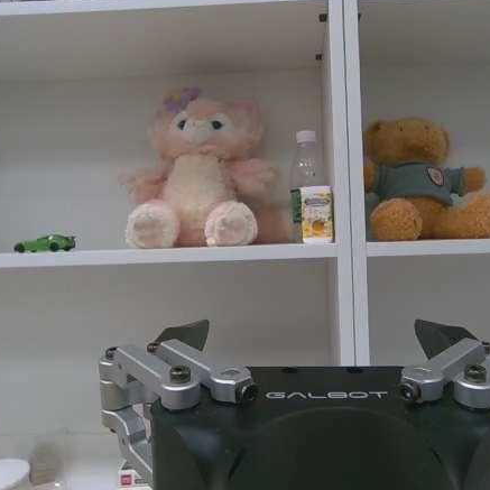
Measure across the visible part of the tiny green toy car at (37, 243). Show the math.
Actual size ≈ 8.2 cm
Opposite edges: (16, 244), (75, 242)
Size in pixels = sqrt((75 - 16)^2 + (244 - 242)^2) = 59 px
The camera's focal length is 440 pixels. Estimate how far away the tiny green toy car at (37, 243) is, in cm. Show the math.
Depth = focal length * actual size / size in pixels = 440 * 8.2 / 59 = 61.2 cm
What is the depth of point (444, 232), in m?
0.664
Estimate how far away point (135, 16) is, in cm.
60.8
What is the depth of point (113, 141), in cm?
82.7
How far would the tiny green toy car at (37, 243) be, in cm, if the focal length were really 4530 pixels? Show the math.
Depth = focal length * actual size / size in pixels = 4530 * 8.2 / 59 = 629.6 cm
